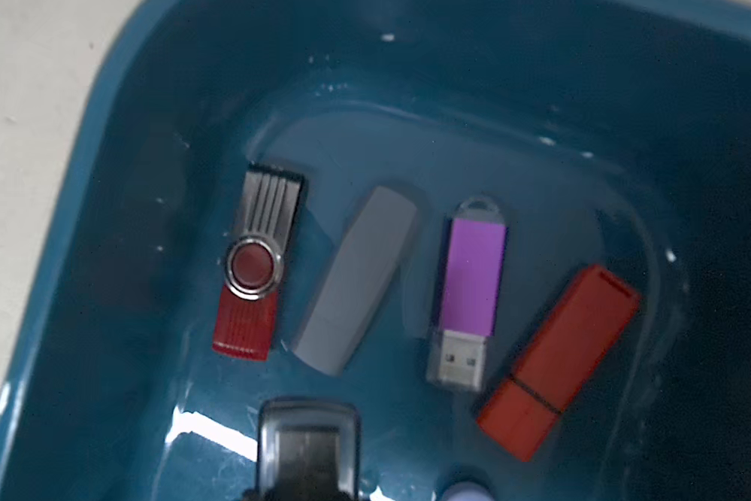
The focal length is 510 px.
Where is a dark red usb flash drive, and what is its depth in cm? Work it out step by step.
Pixel: (595, 309)
Endpoints: (499, 442), (617, 278)
Size in pixels = √((617 − 499)² + (442 − 278)²) = 202 px
Actual size ≈ 5.6 cm
Distance = focal length × actual size ÷ size in pixels = 510 × 5.6 ÷ 202 = 14.1 cm
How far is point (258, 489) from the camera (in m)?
0.090
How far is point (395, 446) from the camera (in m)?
0.161
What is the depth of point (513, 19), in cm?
10.7
